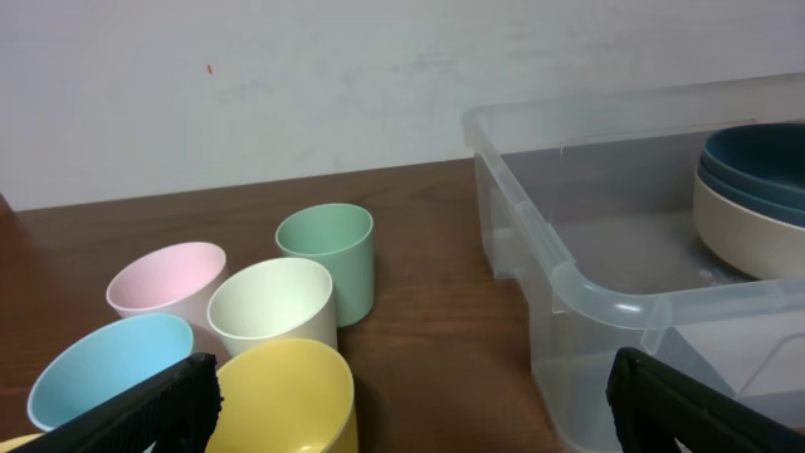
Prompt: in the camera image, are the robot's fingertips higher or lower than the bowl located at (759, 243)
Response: Lower

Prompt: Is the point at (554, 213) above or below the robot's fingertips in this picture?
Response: Above

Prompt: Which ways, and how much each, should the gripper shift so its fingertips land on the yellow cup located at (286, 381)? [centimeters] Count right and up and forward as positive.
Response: [-6.6, -10.4, 9.5]

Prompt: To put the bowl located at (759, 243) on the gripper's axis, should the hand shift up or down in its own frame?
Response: down

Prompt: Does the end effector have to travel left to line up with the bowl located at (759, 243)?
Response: No

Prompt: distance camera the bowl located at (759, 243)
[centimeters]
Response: 29.9

